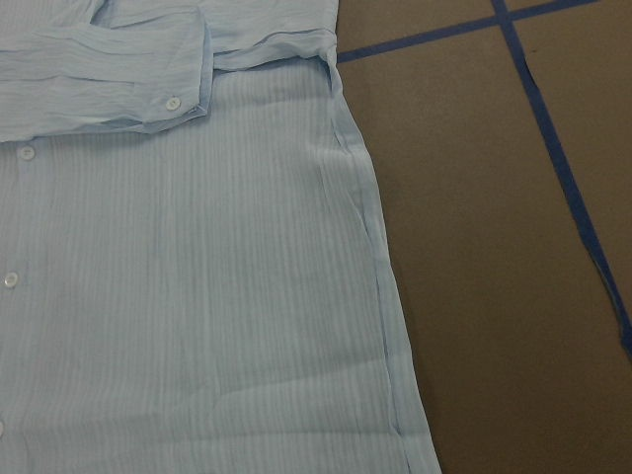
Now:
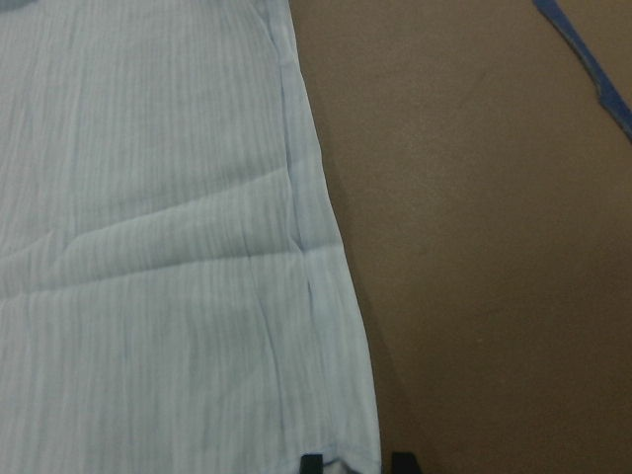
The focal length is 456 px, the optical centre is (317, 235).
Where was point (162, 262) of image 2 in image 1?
[293, 429]
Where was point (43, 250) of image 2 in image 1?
[198, 405]
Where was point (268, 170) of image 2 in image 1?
[369, 358]
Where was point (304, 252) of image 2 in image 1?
[402, 438]
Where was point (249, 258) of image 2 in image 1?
[360, 435]
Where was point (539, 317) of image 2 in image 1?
out of view
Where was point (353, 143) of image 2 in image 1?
[434, 343]
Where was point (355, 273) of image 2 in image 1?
[438, 457]
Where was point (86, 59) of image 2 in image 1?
[206, 219]
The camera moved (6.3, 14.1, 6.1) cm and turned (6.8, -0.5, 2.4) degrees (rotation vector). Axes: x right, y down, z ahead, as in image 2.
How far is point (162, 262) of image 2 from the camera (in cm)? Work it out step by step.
Same point in image 1: (293, 429)
Lens distortion: small
Without the rotation = (293, 429) rotated by (-6.8, 0.5, -2.4) degrees = (305, 497)
Parallax in y = 497 - 262 = 235 px
Pixels from centre = 497 - 235 = 262 px
Depth = (focal length · move down - pixels from centre · move ahead) / parallax = (456 · 14.1 - 262 · 6.1) / 235 = (6429.6 - 1598.2) / 235 = 4831.4 / 235 = 20.6 cm
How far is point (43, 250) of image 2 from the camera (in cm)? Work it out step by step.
Same point in image 1: (198, 405)
Lens distortion: small
Without the rotation = (198, 405) rotated by (-6.8, 0.5, -2.4) degrees = (205, 474)
Parallax in y = 474 - 250 = 224 px
Pixels from centre = 474 - 235 = 239 px
Depth = (focal length · move down - pixels from centre · move ahead) / parallax = (456 · 14.1 - 239 · 6.1) / 224 = (6429.6 - 1457.9) / 224 = 4971.7 / 224 = 22.2 cm
